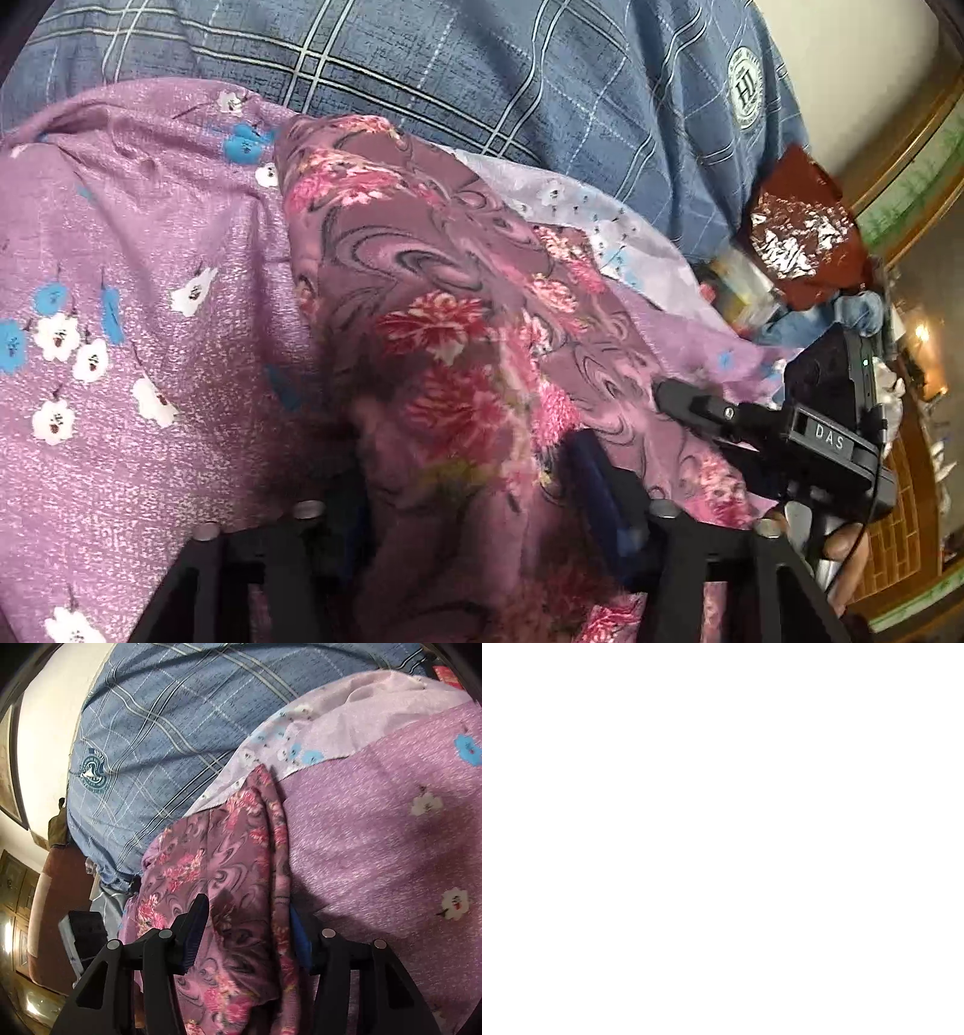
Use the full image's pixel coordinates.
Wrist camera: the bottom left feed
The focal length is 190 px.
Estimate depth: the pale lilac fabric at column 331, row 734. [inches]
4.8in.

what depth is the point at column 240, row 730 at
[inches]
8.3in.

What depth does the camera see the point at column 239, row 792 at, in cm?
19.2cm.

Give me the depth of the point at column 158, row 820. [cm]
36.2cm.

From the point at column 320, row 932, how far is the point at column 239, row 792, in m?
0.157m.

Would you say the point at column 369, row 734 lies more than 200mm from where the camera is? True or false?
False.

